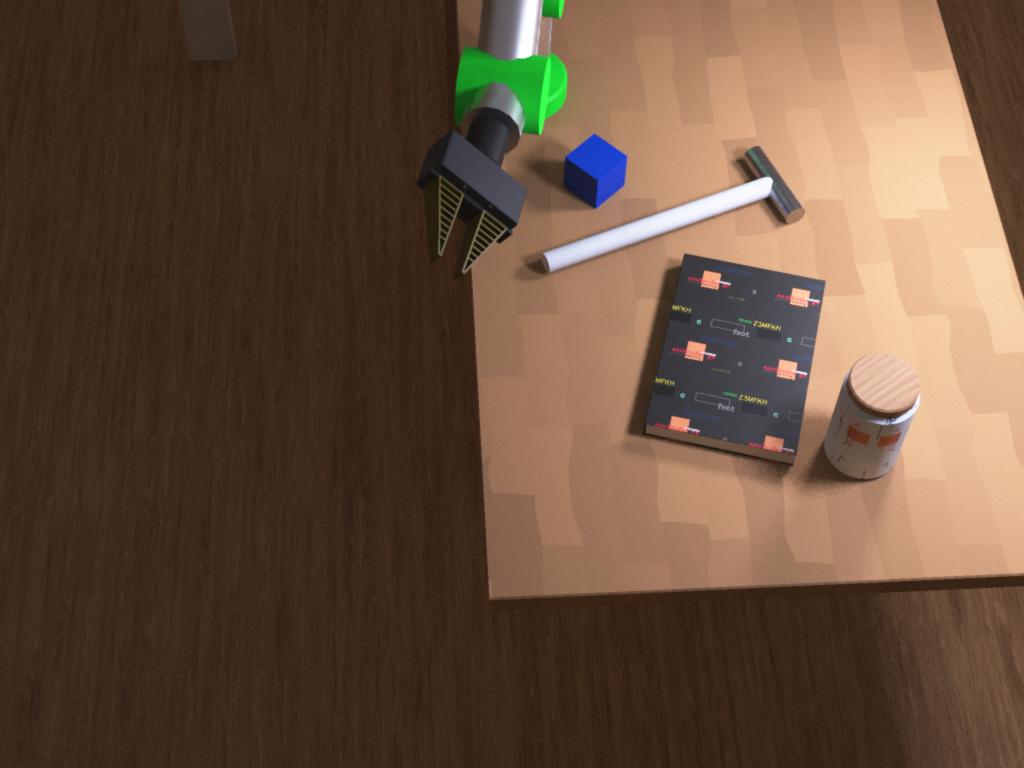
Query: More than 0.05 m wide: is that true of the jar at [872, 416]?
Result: Yes
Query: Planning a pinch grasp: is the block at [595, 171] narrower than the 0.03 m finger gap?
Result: No
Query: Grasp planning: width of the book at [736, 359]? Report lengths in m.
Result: About 0.17 m
